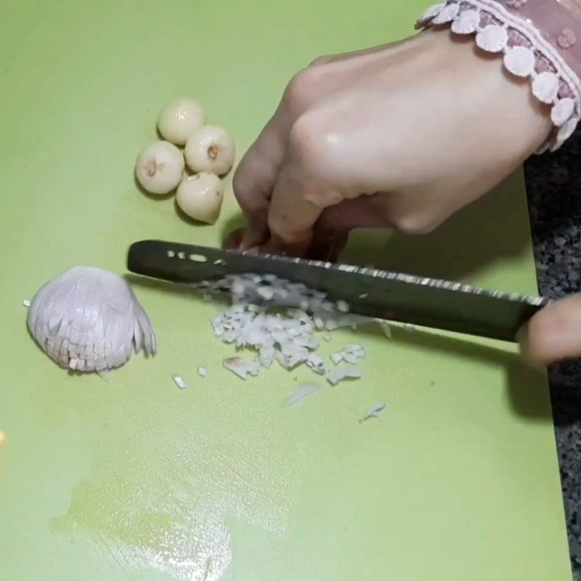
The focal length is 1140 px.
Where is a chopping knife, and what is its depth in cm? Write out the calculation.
Location: (351, 287)
Opposite edges: (130, 249), (531, 316)
Apparent span = sqrt((531 - 130)^2 + (316 - 249)^2) = 407 px
Actual span: about 17.6 cm
Depth = focal length * actual span / apparent span = 1140 * 17.6 / 407 = 49.3 cm
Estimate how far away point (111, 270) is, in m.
0.521
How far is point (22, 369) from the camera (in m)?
0.498
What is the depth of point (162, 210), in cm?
53.4
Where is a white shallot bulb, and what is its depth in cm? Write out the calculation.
Location: (89, 320)
Opposite edges: (31, 306), (155, 338)
Apparent span = sqrt((155 - 31)^2 + (338 - 306)^2) = 128 px
Actual span: about 5.5 cm
Depth = focal length * actual span / apparent span = 1140 * 5.5 / 128 = 49.0 cm
